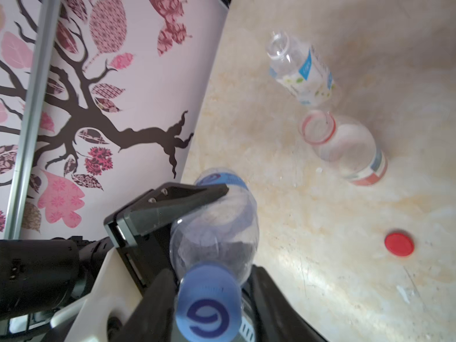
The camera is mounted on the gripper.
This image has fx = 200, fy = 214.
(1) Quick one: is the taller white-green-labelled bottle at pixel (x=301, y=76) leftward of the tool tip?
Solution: no
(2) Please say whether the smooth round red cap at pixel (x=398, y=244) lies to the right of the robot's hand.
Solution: yes
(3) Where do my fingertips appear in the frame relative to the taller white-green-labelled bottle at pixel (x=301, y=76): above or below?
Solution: below
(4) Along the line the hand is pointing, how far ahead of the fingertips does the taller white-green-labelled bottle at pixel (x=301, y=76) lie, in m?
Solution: ~0.239 m
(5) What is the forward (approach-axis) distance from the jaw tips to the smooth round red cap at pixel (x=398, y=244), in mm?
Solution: ~149 mm
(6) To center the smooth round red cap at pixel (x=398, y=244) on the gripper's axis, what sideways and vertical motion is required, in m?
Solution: right: 0.275 m, down: 0.135 m
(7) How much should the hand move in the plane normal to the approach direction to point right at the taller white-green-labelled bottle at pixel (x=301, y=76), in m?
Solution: right: 0.125 m, up: 0.072 m
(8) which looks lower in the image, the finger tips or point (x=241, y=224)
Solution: the finger tips
